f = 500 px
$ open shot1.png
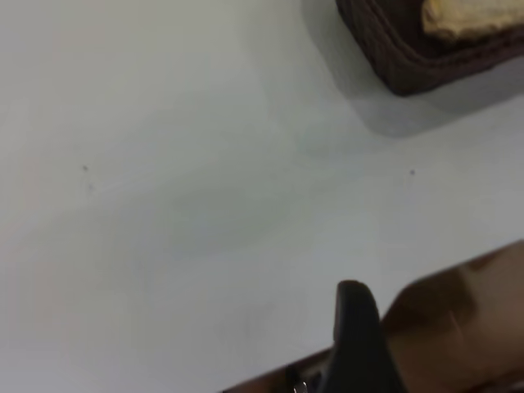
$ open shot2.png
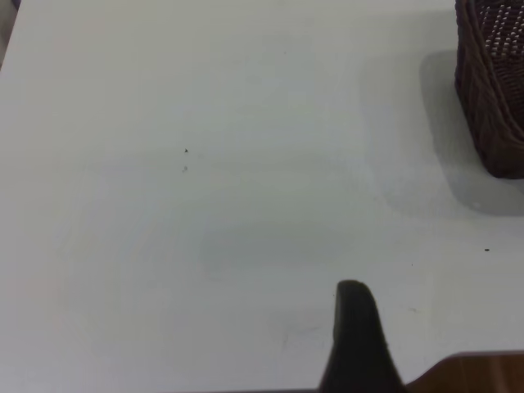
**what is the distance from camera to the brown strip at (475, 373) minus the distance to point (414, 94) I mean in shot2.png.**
about -12.9 cm

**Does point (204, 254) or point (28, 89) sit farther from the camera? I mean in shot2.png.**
point (28, 89)

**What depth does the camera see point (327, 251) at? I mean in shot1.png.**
about 43.3 cm

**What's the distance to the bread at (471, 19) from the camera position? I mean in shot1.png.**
about 44.2 cm

